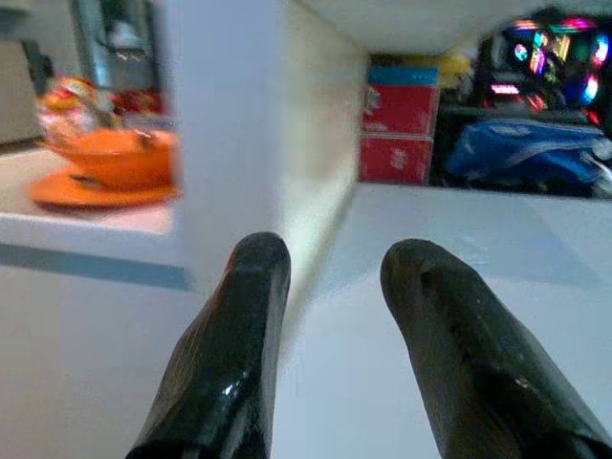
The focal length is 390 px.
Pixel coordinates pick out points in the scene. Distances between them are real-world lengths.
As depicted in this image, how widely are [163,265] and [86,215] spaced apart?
11.0cm

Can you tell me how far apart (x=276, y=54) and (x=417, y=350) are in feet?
0.777

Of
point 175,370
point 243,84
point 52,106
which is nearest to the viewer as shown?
point 175,370

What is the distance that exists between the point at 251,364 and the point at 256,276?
2.1 centimetres

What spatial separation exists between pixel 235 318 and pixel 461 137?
3.066 ft

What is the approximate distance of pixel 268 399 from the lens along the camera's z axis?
0.064 metres

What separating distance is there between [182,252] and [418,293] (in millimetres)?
303

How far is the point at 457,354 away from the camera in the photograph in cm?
6.3

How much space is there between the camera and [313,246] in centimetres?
45.3

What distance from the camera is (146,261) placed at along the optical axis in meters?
0.366

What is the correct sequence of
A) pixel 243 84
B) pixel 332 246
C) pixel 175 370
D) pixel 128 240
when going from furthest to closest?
pixel 332 246 → pixel 128 240 → pixel 243 84 → pixel 175 370

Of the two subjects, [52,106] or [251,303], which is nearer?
[251,303]

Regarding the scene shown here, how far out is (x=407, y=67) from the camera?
0.799m

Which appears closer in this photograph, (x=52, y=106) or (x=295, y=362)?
(x=295, y=362)

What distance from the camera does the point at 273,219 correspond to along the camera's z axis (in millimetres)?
308

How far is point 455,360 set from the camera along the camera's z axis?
0.209 feet

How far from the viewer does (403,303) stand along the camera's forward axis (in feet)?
0.292

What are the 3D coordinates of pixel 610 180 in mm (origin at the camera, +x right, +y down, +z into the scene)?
(660, -100, 837)

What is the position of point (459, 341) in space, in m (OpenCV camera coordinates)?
(0.025, 0.019, 0.063)

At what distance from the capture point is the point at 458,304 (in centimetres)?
6.8

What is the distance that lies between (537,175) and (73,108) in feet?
3.242

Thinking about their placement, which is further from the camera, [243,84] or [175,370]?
[243,84]

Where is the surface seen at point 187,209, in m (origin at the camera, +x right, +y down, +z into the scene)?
(-0.102, -0.014, 0.333)
